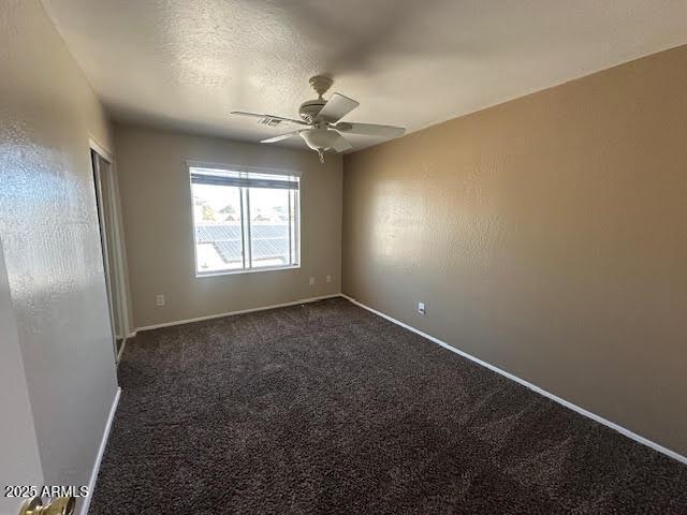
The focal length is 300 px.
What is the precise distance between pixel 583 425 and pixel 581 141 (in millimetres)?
1962

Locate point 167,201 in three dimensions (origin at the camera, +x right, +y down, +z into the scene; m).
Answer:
(-2.05, -0.66, 3.51)

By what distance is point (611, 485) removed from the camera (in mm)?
1614

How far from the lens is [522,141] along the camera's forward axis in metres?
2.42

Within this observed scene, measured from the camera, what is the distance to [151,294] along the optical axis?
11.7ft

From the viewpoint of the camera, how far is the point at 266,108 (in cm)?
272

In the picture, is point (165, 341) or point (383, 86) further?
point (165, 341)

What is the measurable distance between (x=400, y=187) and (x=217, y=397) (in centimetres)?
289

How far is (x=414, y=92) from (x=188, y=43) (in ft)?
5.19

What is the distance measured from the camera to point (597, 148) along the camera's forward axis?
2002mm

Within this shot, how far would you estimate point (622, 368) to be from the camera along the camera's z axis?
198 cm

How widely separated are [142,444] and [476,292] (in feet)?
9.34

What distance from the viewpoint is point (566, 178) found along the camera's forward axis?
7.13ft

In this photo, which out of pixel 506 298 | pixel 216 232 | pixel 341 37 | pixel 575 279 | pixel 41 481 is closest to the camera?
pixel 41 481

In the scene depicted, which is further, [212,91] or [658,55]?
[212,91]

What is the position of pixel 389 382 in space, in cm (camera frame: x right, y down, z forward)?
(39, 106, 255)

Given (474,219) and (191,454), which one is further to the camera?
(474,219)

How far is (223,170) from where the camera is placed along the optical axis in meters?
3.81

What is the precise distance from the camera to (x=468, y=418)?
212cm

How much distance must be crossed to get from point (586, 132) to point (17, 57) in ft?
9.87

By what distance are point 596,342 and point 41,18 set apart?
3.61m

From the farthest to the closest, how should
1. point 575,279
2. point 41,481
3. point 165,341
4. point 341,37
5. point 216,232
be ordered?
point 216,232, point 165,341, point 575,279, point 341,37, point 41,481

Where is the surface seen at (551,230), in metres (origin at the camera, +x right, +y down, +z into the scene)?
(1.58, -0.21, 2.29)
